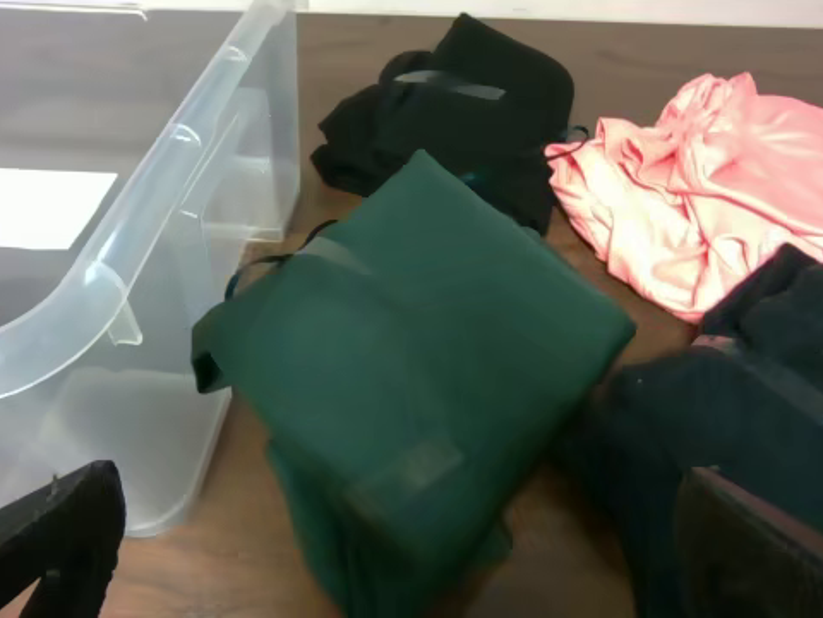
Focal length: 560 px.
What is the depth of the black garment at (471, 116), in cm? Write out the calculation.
Actual size ≈ 13.6 cm
Endpoints: (357, 93), (563, 136)
Size in the image = √((563 − 357)² + (136 − 93)²) = 210 px
Depth = focal length × actual size ÷ size in the image = 560 × 13.6 ÷ 210 = 36.3 cm
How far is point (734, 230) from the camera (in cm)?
29.0
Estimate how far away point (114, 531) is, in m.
0.09
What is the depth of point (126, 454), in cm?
17.3
